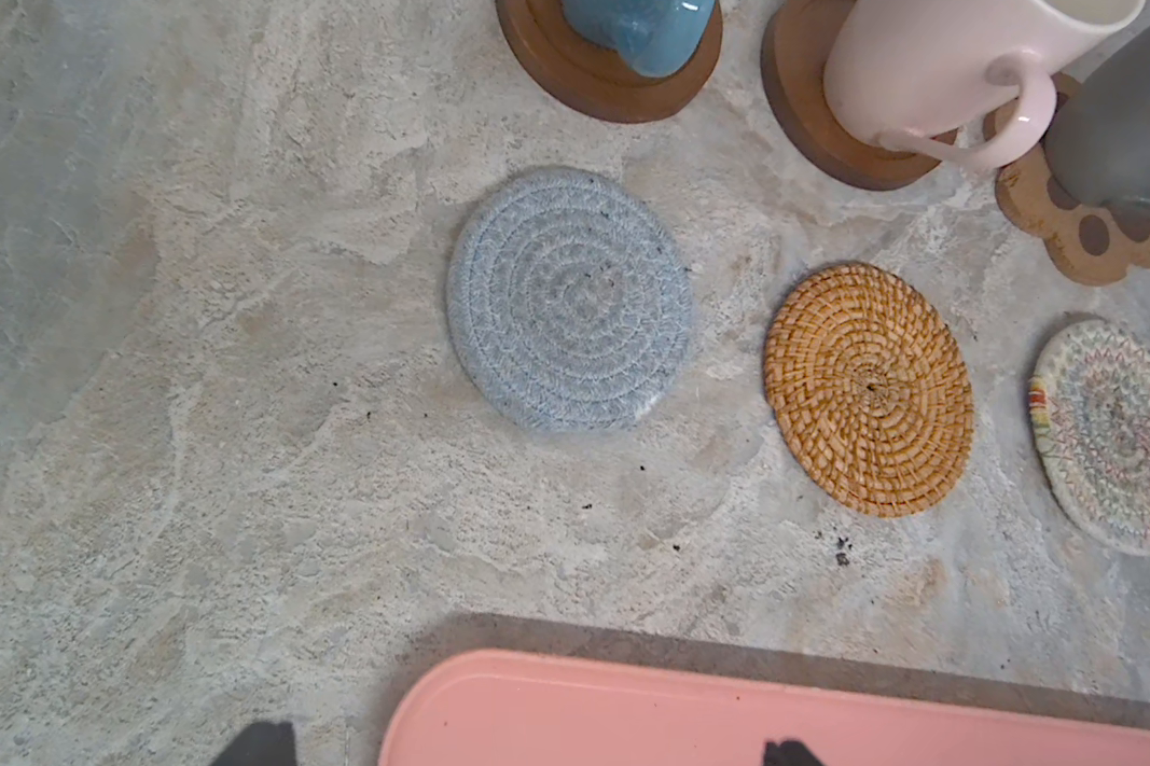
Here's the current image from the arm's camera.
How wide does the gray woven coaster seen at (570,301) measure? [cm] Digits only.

10.5

